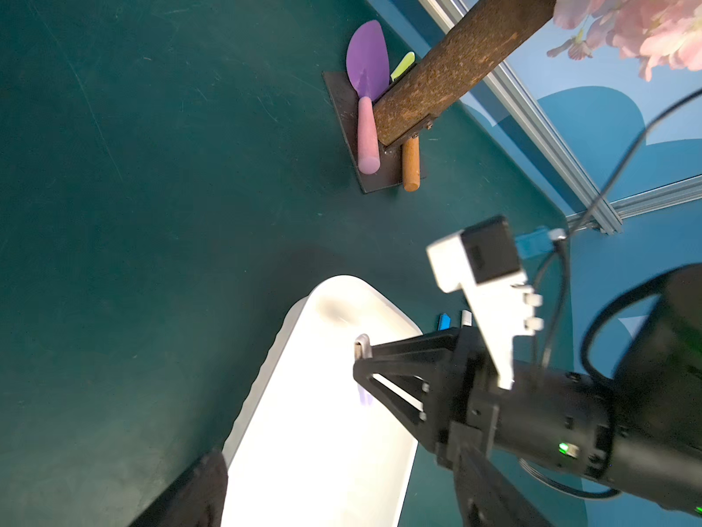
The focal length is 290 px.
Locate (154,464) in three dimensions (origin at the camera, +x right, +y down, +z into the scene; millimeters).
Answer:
(-145, 138, 207)

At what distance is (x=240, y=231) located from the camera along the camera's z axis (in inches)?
10.65

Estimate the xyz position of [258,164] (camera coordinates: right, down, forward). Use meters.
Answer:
(-0.091, -0.091, 0.291)

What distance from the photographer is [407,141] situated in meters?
0.40

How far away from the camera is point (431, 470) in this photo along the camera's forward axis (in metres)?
0.37

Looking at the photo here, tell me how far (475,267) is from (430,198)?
30.7cm

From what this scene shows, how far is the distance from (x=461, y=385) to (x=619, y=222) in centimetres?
79.5

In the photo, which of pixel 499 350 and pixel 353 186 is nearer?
pixel 499 350

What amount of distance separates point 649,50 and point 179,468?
0.42 meters

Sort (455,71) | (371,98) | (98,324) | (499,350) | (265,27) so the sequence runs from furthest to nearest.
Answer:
1. (371,98)
2. (265,27)
3. (455,71)
4. (98,324)
5. (499,350)

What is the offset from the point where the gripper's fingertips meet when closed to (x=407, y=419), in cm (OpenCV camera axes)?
(3.9, 4.0, 9.4)

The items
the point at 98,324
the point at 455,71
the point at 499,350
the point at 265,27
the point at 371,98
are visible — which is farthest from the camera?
the point at 371,98

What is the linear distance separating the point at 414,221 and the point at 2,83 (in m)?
0.40

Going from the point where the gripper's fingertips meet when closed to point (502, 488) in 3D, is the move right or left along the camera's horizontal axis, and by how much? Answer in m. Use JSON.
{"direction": "right", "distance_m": 0.039}

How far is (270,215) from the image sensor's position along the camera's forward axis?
29.0 cm

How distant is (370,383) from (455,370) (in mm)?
61

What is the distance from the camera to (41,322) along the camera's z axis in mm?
185

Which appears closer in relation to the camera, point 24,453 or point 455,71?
point 24,453

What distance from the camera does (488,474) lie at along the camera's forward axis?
0.07 metres

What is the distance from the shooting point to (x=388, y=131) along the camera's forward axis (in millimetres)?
368

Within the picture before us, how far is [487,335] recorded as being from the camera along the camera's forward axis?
161 millimetres

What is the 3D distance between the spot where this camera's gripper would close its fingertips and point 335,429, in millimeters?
230

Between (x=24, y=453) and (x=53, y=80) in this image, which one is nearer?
(x=24, y=453)

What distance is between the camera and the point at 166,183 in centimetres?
24.0

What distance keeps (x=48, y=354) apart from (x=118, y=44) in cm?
22.4

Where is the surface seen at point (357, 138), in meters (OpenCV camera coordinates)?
(0.008, -0.144, 0.370)

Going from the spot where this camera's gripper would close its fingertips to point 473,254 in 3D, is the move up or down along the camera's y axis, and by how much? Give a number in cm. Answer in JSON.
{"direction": "up", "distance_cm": 5.8}
